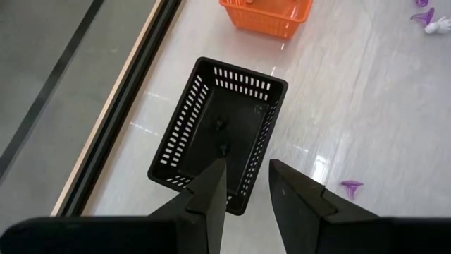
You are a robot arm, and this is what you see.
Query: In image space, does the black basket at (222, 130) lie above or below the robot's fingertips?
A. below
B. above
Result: B. above
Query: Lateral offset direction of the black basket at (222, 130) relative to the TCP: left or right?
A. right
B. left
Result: B. left
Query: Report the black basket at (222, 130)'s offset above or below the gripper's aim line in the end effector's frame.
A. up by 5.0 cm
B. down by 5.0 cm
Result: B. down by 5.0 cm
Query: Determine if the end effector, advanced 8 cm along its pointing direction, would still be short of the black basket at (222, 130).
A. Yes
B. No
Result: A. Yes
